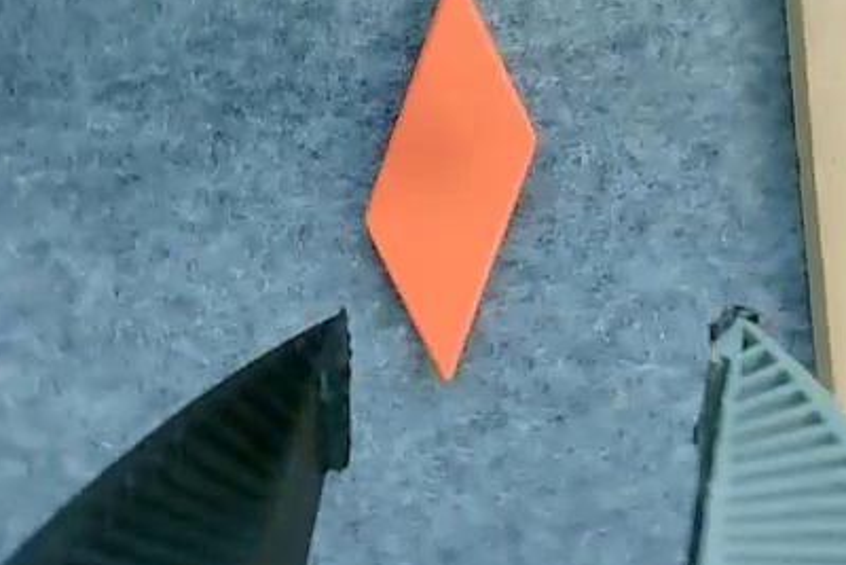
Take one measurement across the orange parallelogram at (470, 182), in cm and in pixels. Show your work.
Actual span ≈ 2.5 cm
Endpoints: (386, 152), (518, 199)
Apparent span = √((518 - 386)² + (199 - 152)²) = 140 px
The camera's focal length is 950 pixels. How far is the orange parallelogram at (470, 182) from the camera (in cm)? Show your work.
Distance from the camera = focal length · actual span / apparent span = 950 · 2.5 / 140 = 17.0 cm
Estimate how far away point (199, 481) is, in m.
0.10
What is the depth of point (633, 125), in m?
0.18
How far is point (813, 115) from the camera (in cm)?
16.4
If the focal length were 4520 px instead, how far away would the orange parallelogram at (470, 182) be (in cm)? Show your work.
Distance from the camera = focal length · actual span / apparent span = 4520 · 2.5 / 140 = 80.7 cm
